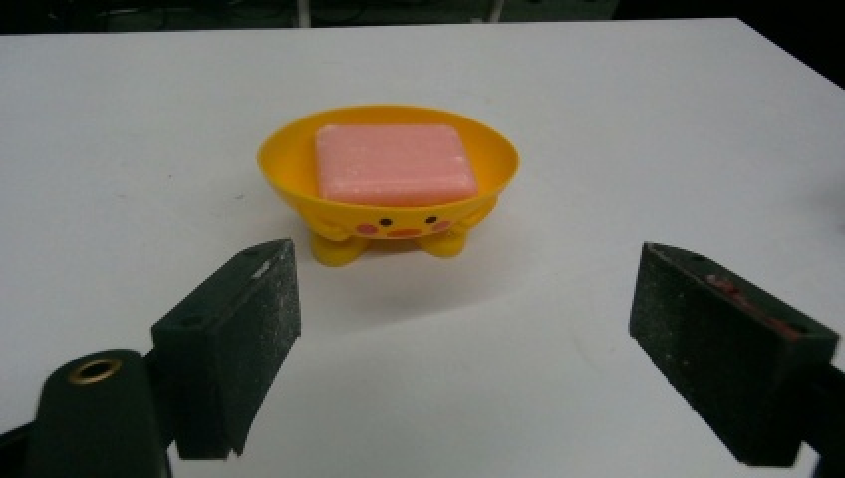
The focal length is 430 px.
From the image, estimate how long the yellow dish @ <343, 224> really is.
Approx. 0.116 m
